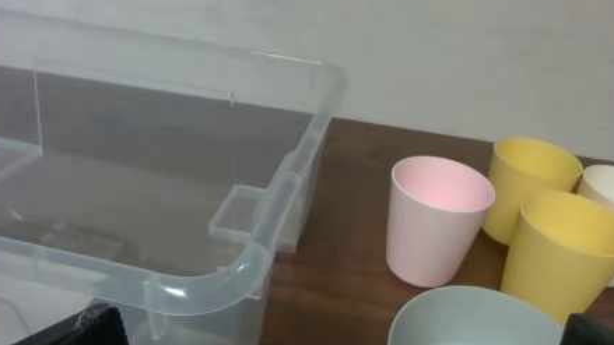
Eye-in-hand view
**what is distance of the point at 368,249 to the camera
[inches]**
15.2 inches from the camera.

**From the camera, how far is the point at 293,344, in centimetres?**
I'd estimate 29.7 centimetres.

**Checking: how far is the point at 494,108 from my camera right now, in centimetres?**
Depth: 57.4 centimetres.

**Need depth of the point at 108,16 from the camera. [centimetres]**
It's roughly 59.2 centimetres from the lens.

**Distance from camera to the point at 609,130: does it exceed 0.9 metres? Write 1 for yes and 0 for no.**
0

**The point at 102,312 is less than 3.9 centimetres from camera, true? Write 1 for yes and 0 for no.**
0

